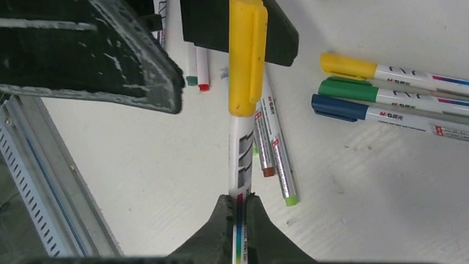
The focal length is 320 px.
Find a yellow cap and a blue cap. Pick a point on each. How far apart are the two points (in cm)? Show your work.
Yellow cap: at (247, 12), depth ≈ 10.2 cm
Blue cap: at (329, 106), depth ≈ 23.5 cm
Gap in the image plane ≈ 6.2 cm
Depth gap = 23.5 - 10.2 = 13.3 cm
Distance = sqrt(gap in the image plane^2 + depth gap^2) = sqrt(6.2^2 + 13.3^2) = 14.7 cm
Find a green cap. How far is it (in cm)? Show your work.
Position in the image: (334, 86)
Opposite edges: (321, 84), (377, 93)
Size in the image = sqrt((377 - 321)^2 + (93 - 84)^2) = 57 px
Actual size ≈ 4.0 cm
Depth = focal length * actual size / size in the image = 320 * 4.0 / 57 = 22.5 cm
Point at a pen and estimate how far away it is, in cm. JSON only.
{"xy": [342, 66], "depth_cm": 23.0}
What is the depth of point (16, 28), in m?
0.114
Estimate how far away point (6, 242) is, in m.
0.480
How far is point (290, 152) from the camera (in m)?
0.260
